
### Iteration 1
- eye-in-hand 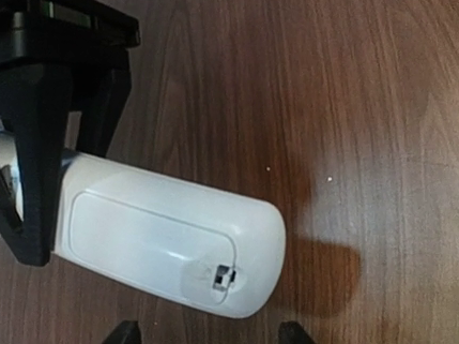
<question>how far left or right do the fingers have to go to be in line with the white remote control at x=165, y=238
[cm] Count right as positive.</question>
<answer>-1.5</answer>
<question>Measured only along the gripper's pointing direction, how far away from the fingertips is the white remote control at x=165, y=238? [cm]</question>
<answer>3.1</answer>

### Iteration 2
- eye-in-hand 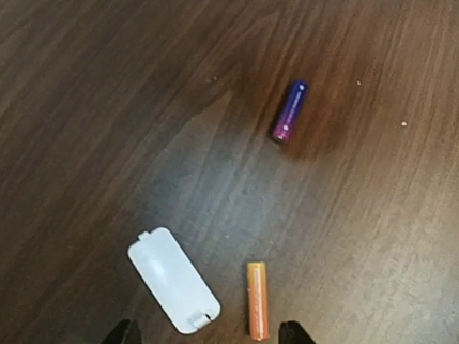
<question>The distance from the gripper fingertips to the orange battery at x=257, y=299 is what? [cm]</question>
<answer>9.7</answer>
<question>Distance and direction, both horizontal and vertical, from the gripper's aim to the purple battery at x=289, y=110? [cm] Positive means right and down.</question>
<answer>(5.0, -1.9)</answer>

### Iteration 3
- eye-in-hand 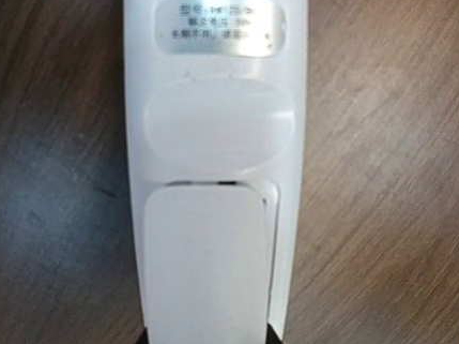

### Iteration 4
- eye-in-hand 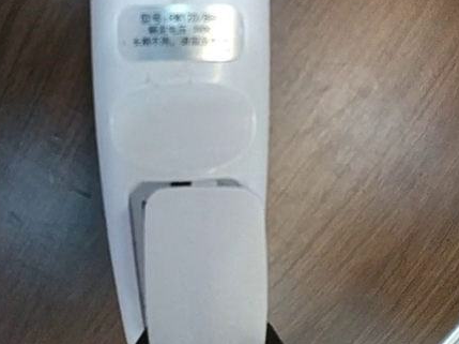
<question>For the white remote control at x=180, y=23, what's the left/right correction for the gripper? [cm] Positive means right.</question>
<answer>-0.6</answer>
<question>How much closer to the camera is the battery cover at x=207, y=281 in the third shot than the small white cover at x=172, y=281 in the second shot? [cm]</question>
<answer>12.3</answer>

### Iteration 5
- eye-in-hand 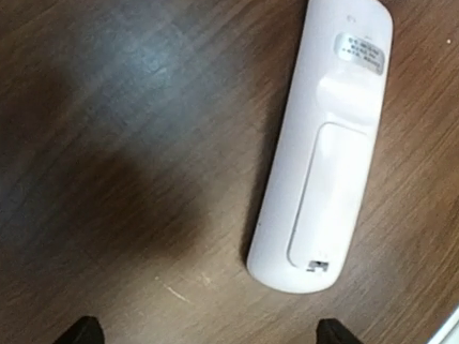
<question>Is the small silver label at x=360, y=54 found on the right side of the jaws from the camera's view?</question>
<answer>yes</answer>
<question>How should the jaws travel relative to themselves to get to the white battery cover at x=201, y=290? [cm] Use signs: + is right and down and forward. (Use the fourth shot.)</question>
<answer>(-0.2, -3.2, -1.1)</answer>
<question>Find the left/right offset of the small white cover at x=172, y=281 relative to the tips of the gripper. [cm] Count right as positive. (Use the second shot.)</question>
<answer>-2.0</answer>
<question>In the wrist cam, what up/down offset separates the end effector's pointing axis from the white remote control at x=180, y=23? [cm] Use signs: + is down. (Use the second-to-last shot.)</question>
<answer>-8.1</answer>
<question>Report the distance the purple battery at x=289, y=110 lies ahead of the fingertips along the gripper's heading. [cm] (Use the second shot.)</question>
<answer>14.7</answer>
